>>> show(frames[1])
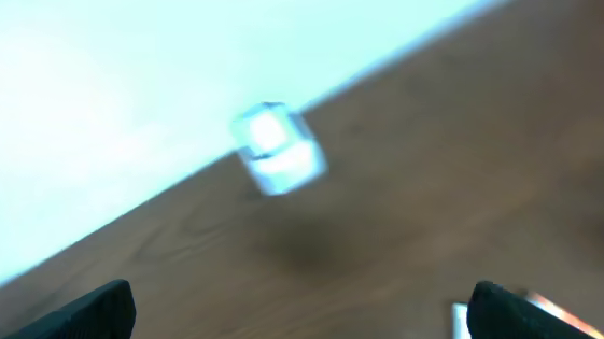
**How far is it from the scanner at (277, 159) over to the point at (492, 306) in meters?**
0.423 m

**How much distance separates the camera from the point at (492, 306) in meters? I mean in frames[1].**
0.084 m

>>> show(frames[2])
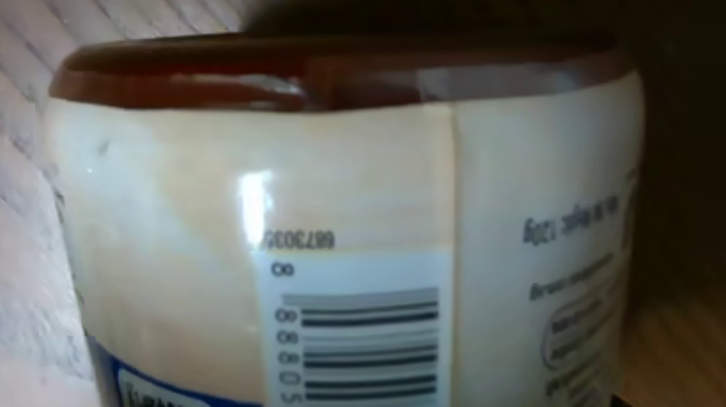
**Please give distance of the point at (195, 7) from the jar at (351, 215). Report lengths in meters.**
0.067 m

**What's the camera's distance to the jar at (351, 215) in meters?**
0.050 m

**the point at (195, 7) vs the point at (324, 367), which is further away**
the point at (195, 7)

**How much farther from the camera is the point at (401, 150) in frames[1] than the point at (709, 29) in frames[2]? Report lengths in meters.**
0.445 m

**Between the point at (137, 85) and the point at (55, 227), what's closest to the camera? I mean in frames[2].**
the point at (137, 85)

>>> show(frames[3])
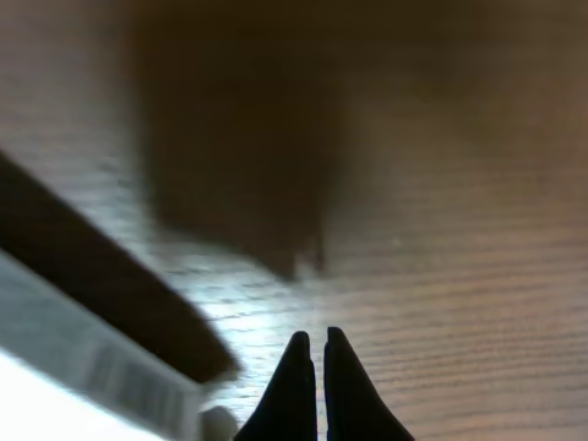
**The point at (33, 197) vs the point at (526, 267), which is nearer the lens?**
the point at (33, 197)

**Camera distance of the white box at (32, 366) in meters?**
0.075 m

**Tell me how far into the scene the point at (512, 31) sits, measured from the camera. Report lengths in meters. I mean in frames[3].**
0.093 m

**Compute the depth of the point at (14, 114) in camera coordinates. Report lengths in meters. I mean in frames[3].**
0.085 m

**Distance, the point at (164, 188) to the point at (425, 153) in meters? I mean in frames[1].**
0.433 m

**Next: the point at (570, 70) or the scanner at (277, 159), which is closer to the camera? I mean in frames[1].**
the scanner at (277, 159)

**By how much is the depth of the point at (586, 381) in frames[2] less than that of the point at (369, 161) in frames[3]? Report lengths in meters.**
0.036 m

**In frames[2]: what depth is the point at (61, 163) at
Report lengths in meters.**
0.060 m

